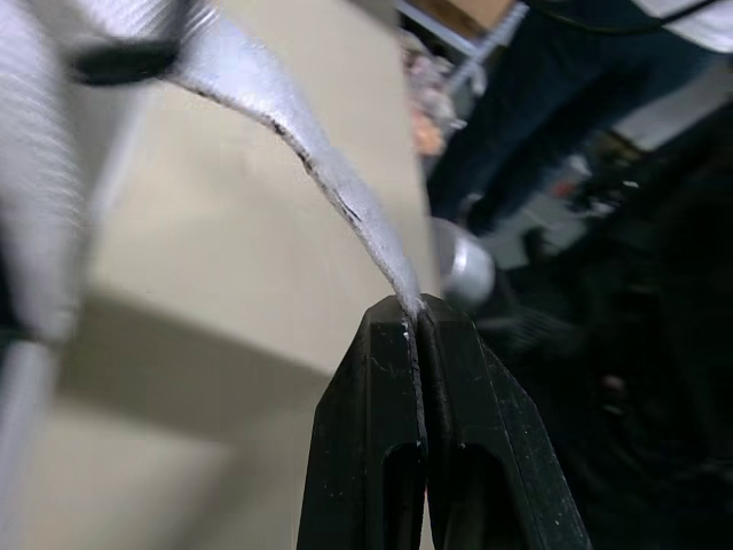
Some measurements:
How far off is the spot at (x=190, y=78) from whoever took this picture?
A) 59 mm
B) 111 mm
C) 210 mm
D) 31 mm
A)
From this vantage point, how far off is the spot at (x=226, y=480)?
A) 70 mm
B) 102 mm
B)
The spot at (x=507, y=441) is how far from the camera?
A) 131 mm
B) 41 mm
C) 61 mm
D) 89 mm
C)
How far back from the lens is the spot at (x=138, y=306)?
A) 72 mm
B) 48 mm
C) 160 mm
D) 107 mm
D)
